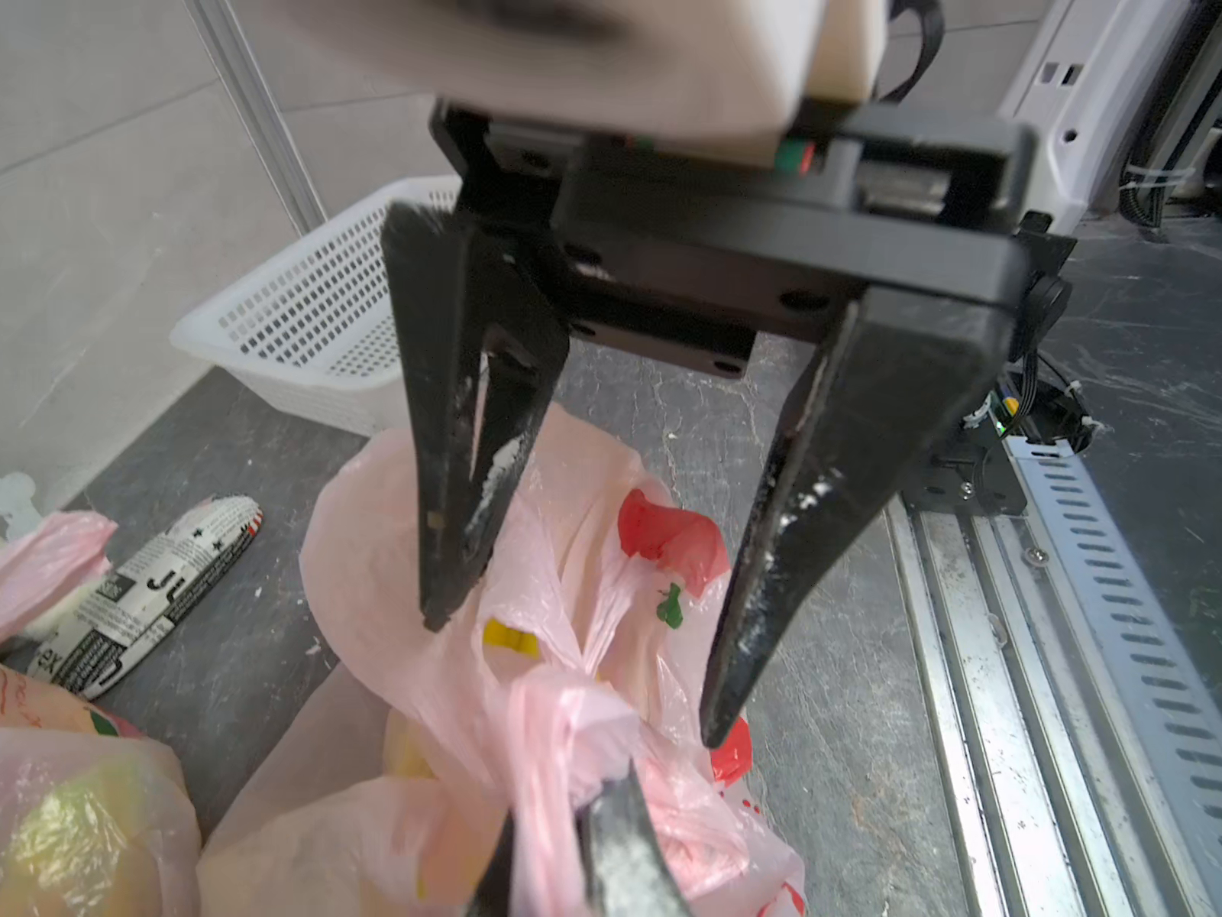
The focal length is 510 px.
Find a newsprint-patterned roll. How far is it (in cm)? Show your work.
Position in the image: (156, 588)
Opposite edges: (120, 565), (178, 623)
Span in the image = sqrt((178 - 120)^2 + (623 - 565)^2) = 82 px
Real span: about 5.8 cm
Depth = focal length * real span / span in the image = 510 * 5.8 / 82 = 36.1 cm
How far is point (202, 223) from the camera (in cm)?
63.5
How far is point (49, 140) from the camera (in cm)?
49.3
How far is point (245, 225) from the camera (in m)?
0.691
